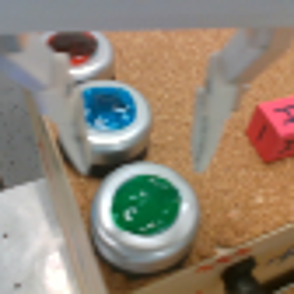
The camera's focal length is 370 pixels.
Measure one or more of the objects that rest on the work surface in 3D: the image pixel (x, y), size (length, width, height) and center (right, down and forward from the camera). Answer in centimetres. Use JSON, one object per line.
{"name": "silver jar with blue lid", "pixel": [145, 215], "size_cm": [6.6, 6.5, 4.2], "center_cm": [-0.1, 4.5, 23.4]}

